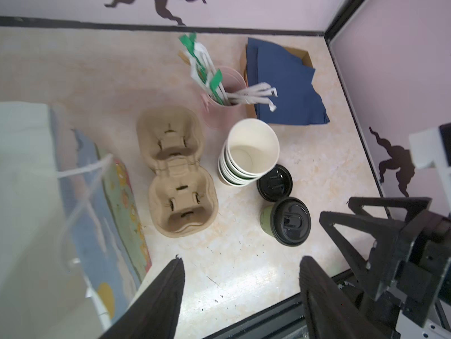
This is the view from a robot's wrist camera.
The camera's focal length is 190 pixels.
The black lid at x=274, y=185 within 39 inches of the fingers' ends?
Answer:
yes
